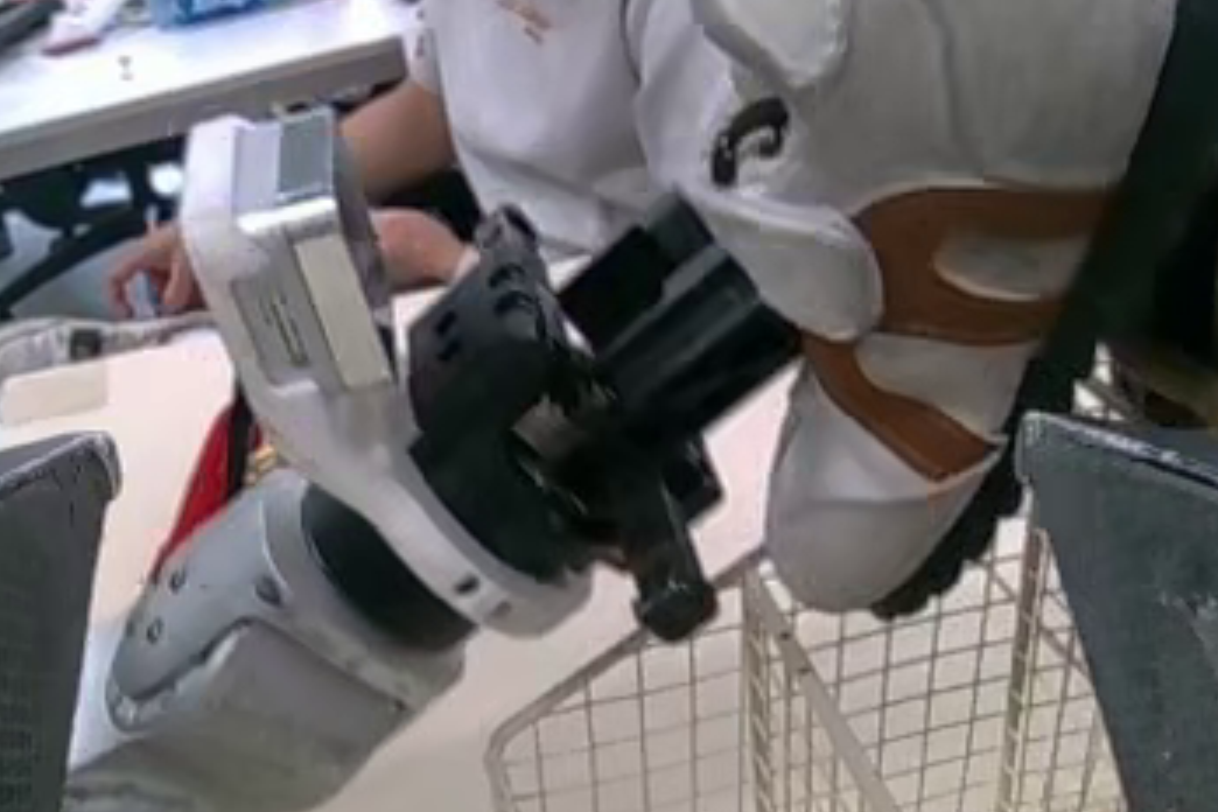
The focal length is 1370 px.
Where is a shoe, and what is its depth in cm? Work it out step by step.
Location: (988, 15)
Opposite edges: (691, 201), (1198, 201)
Span in the image = 1198 - 691 = 507 px
True span ≈ 6.7 cm
Distance = focal length * true span / span in the image = 1370 * 6.7 / 507 = 18.1 cm
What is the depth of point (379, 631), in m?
0.270
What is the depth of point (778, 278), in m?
0.194
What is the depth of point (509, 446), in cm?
24.6
